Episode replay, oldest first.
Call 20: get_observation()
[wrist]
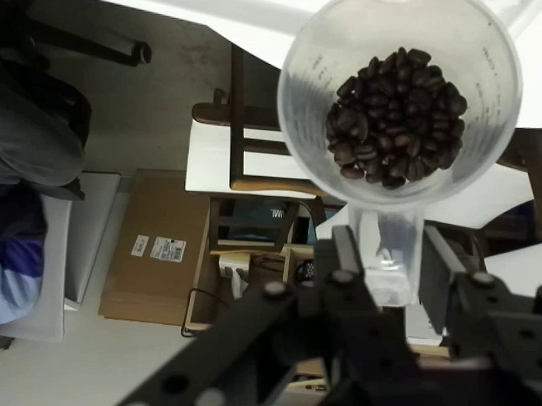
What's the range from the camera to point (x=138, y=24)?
1.46m
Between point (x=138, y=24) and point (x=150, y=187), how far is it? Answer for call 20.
0.92m
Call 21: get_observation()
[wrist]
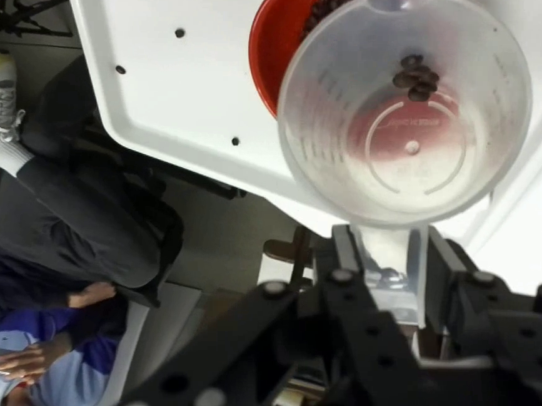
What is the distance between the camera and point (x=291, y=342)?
0.12m
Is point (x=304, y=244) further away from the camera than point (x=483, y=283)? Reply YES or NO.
YES
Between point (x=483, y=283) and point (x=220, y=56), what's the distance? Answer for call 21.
0.38m
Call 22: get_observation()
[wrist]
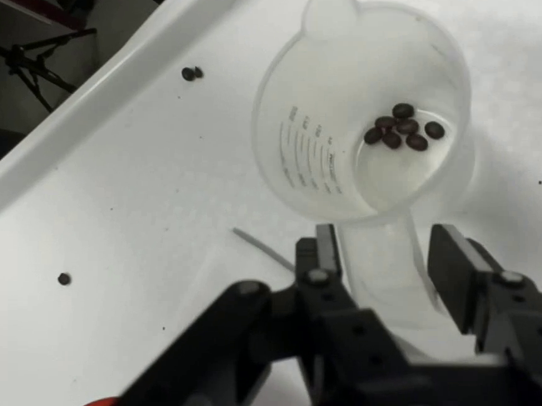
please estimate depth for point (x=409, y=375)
0.08m
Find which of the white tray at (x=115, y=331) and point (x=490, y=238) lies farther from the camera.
the white tray at (x=115, y=331)
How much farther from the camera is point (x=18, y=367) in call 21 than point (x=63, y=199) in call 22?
0.84m
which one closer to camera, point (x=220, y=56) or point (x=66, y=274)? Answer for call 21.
point (x=220, y=56)
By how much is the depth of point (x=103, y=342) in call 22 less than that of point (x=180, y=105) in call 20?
1.48m
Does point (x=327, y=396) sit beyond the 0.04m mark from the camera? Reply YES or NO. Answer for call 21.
YES
